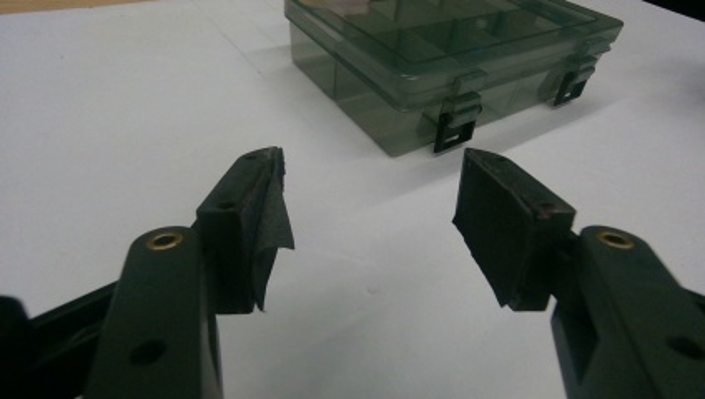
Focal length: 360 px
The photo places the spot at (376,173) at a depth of 0.194m.
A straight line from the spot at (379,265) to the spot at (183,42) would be 0.237m long.
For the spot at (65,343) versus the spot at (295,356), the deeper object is the spot at (295,356).
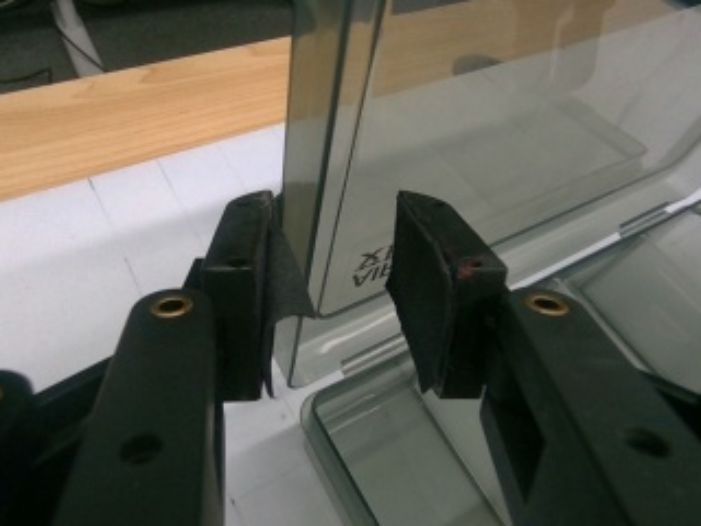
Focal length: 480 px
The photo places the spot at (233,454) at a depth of 0.156m.
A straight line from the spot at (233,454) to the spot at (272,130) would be 0.161m long.
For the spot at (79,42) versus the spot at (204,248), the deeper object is the spot at (79,42).
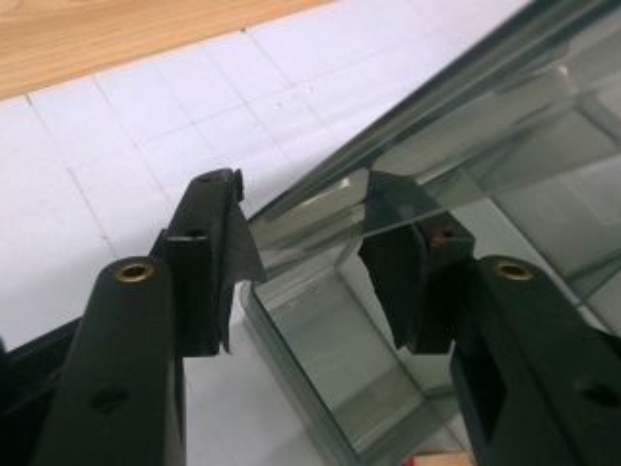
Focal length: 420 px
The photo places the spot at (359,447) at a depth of 0.153m.
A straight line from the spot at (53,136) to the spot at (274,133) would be 0.103m long.
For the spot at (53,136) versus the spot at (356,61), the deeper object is the spot at (356,61).
